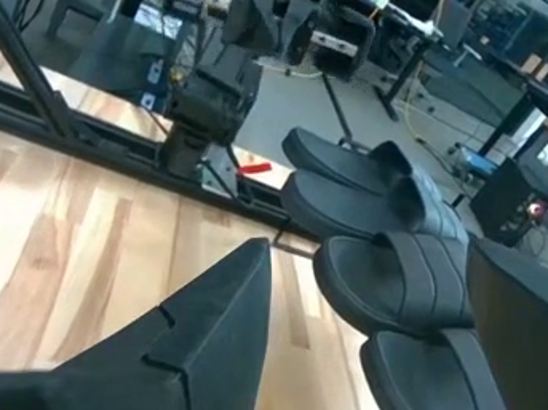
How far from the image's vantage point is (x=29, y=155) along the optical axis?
2.034 ft

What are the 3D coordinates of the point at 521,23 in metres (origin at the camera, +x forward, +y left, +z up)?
(4.680, -2.381, 1.752)

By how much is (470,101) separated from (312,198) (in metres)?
4.94

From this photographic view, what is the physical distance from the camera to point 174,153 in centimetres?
68.0

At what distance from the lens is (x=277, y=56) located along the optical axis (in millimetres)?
427

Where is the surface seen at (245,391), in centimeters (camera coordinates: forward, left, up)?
(8.5, 0.4, -2.9)

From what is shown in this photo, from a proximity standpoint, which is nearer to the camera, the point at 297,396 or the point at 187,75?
the point at 297,396

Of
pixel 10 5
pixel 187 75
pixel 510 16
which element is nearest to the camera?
pixel 187 75

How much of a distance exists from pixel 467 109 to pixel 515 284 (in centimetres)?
528.0

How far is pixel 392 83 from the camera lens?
483.4cm

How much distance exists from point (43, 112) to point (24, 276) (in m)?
0.22

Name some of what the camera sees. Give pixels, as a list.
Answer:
- slides (382,224)

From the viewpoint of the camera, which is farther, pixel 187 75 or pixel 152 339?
pixel 187 75

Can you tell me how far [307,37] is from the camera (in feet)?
1.43

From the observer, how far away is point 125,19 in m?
2.75

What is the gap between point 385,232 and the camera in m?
0.49

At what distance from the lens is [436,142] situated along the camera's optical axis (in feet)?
14.79

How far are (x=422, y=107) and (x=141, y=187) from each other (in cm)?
471.3
